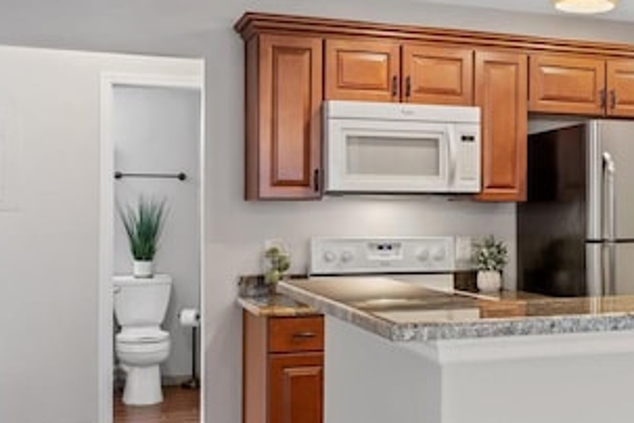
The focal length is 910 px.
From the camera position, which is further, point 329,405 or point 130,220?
point 130,220

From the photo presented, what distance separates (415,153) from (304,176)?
1.76 ft

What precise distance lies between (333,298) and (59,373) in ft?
12.4

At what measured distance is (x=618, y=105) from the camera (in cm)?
473

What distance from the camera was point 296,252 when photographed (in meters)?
4.58

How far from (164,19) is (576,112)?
2106mm

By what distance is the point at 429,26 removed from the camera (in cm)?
469

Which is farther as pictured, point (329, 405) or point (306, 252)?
point (306, 252)

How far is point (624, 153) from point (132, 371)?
3717 millimetres

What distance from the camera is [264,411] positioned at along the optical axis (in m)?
3.98

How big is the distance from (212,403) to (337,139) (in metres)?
1.40

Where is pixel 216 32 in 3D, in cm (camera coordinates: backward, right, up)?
(-447, -47, 85)

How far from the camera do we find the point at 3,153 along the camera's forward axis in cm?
536

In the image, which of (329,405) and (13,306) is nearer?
(329,405)

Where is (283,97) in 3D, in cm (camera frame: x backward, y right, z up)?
(-427, -15, 52)

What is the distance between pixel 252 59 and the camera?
4.39 metres

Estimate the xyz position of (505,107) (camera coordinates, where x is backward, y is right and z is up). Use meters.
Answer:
(-4.54, 0.95, 0.52)

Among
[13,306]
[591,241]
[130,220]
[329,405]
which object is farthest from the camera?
[130,220]

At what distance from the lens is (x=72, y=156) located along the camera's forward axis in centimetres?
544

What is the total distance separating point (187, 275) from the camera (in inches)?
275

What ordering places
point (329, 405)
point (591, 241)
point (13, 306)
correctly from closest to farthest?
point (329, 405) < point (591, 241) < point (13, 306)

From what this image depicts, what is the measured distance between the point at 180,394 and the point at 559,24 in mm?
3740

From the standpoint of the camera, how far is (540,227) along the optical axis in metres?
4.61
